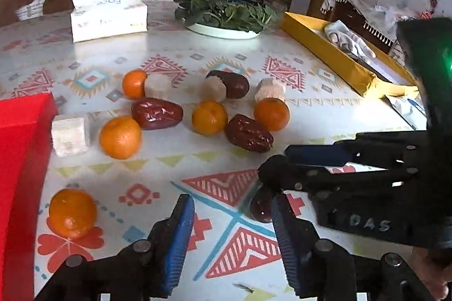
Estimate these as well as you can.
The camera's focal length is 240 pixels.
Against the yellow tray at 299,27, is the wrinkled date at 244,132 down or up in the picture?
Down.
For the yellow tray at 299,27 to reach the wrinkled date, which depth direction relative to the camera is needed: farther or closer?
Closer.
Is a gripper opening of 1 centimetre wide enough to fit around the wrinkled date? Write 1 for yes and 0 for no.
0
